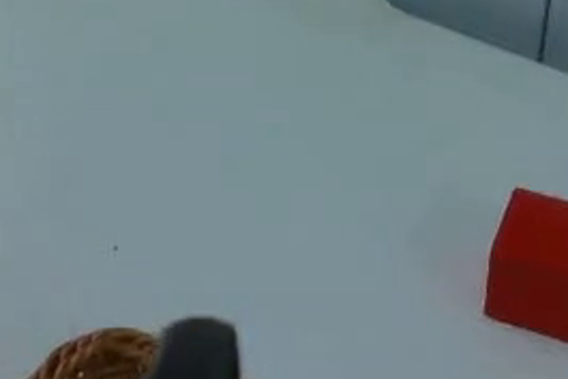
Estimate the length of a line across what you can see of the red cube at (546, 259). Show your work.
Physical size ≈ 6.7 cm
Opposite edges: (528, 329), (563, 199)
Size in pixels = √((563 − 528)² + (329 − 199)²) = 135 px
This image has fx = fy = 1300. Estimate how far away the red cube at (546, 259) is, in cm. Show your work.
Depth = focal length × physical size / size in pixels = 1300 × 6.7 / 135 = 64.5 cm
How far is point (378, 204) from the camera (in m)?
0.73
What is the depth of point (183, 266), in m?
0.69
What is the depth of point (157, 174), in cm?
75.2
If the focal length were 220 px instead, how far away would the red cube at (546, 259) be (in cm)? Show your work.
Depth = focal length × physical size / size in pixels = 220 × 6.7 / 135 = 10.9 cm
